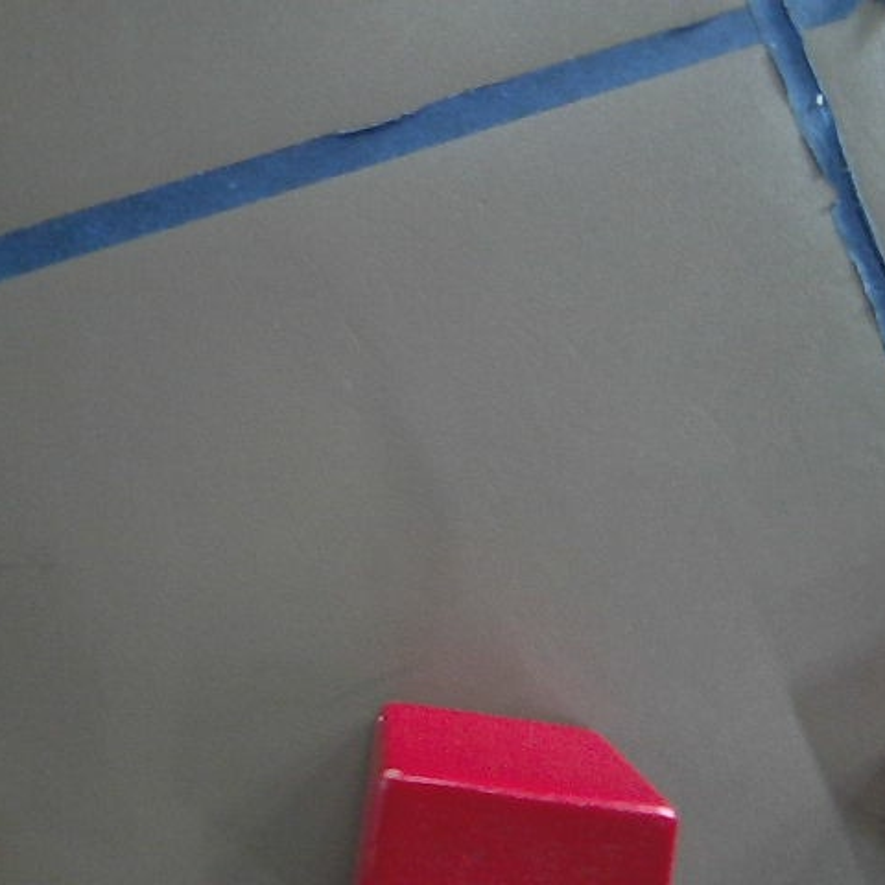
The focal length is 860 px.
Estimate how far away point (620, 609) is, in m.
0.192
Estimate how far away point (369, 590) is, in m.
0.188
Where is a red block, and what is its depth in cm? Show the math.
Position in the image: (480, 801)
Edge pixels: (369, 794), (659, 794)
Span in the image = 659 - 369 = 290 px
Physical span: about 5.0 cm
Distance = focal length * physical span / span in the image = 860 * 5.0 / 290 = 14.8 cm
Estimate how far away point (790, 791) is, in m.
0.191
